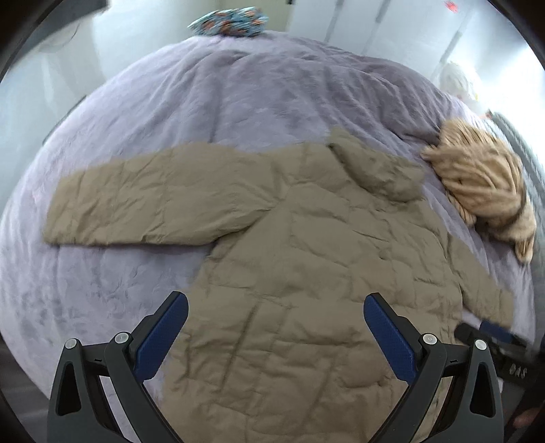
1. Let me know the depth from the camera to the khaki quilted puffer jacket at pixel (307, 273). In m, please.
About 0.247 meters
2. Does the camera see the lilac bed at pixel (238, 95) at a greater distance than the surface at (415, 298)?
Yes
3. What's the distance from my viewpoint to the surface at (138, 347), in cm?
About 6.1 centimeters
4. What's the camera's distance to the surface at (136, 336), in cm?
About 6.6 centimeters
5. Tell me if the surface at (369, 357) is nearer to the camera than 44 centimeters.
Yes
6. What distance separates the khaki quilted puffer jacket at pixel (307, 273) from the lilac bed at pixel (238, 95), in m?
About 0.426 meters
